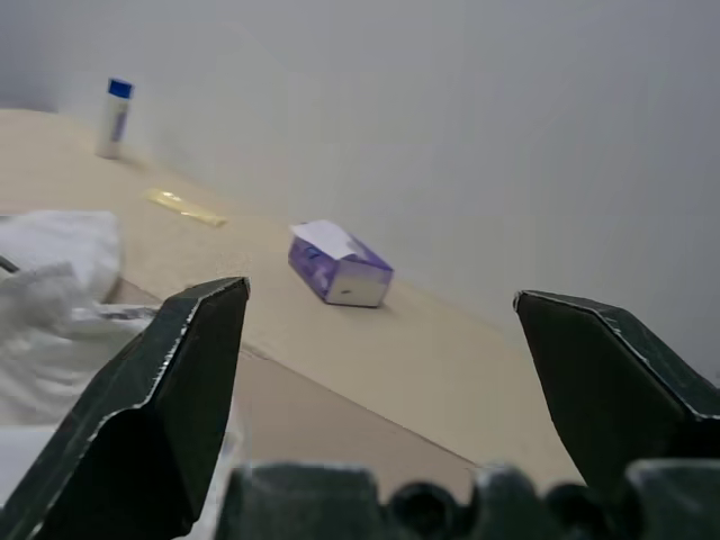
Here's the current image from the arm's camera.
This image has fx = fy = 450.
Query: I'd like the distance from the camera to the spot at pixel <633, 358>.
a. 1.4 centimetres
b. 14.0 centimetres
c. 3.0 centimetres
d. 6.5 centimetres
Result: d
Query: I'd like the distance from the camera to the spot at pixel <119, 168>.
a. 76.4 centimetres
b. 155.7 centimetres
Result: a
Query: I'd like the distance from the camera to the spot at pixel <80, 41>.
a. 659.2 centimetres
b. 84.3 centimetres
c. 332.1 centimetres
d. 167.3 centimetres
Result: b
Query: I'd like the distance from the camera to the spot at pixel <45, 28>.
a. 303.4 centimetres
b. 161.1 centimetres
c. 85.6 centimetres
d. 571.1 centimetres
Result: c
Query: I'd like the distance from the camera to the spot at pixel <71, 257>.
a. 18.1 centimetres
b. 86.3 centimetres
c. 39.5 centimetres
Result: c
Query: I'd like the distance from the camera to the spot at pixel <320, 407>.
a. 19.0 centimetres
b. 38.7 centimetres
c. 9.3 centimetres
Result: b
